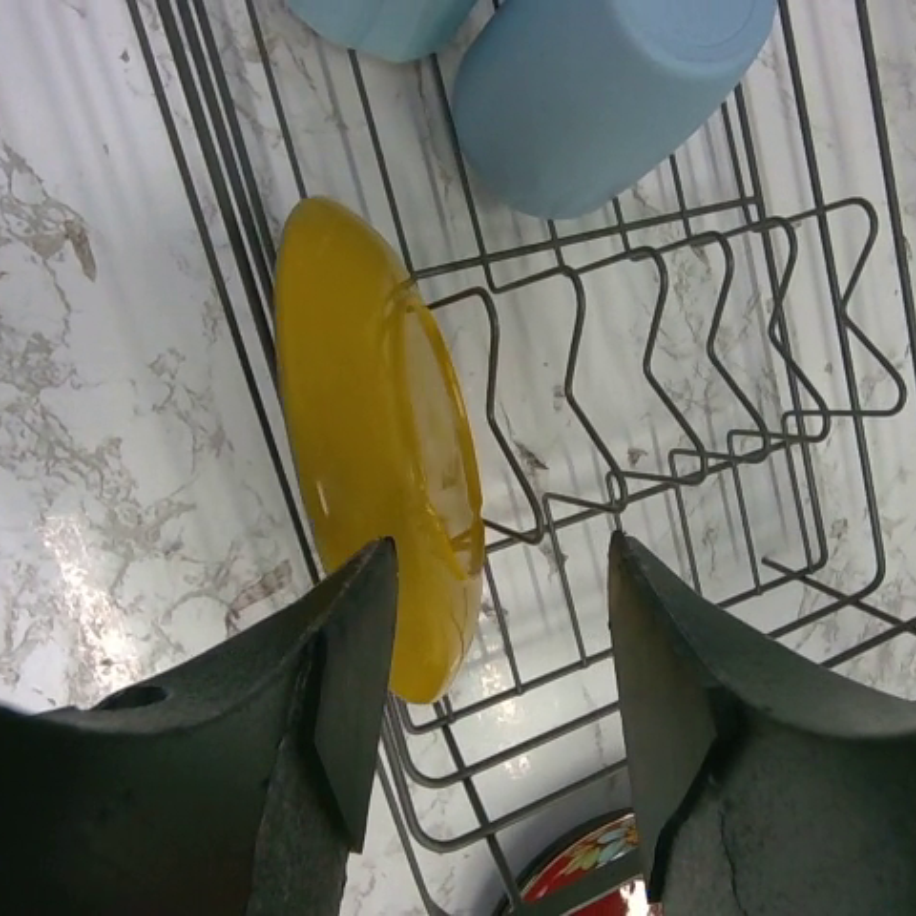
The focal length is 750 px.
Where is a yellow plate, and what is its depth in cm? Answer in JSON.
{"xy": [374, 439], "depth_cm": 17.8}
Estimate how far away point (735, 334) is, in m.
0.353
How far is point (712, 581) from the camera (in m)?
0.359
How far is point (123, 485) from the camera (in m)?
0.267
